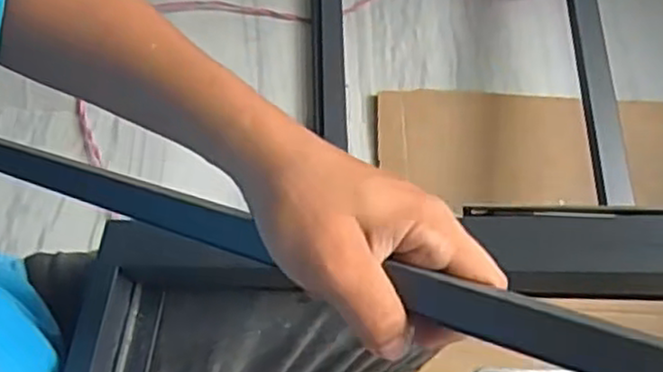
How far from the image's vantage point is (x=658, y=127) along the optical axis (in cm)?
108.7

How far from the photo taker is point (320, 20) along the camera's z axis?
111.3 cm

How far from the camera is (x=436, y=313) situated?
0.286 meters

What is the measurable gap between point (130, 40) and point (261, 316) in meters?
0.224

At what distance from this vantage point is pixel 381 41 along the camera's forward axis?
1.104 meters

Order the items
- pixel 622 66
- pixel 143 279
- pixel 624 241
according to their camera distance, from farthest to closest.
pixel 622 66, pixel 143 279, pixel 624 241

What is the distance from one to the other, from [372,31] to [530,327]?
2.926 feet

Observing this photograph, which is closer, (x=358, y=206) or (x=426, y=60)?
(x=358, y=206)

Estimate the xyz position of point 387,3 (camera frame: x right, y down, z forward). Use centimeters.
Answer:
(8.9, -29.3, 112.5)

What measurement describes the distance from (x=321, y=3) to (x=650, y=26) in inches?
22.74

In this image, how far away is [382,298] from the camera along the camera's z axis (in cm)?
28.6

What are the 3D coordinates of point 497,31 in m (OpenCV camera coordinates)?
(0.260, -0.243, 1.118)

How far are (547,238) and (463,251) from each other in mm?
115

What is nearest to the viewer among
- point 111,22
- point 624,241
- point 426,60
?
point 111,22

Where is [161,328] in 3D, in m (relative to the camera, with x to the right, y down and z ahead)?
(-0.117, 0.098, 0.475)

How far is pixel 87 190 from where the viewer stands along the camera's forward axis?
1.304 ft

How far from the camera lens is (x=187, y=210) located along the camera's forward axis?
0.358m

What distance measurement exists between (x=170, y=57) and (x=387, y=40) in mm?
809

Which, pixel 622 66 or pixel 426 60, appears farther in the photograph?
pixel 622 66

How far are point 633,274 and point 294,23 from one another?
0.794m

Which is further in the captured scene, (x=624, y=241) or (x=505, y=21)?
(x=505, y=21)

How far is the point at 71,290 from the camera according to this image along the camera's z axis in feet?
1.679

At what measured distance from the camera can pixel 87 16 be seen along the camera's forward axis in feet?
1.110
